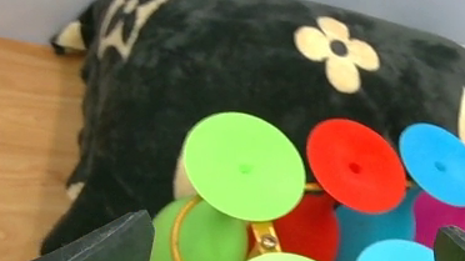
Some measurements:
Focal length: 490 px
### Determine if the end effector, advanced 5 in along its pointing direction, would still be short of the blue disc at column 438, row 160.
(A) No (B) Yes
B

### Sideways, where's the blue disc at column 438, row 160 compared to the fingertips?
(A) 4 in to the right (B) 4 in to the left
A

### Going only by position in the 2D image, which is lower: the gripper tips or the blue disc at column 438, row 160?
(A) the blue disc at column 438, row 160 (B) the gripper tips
B

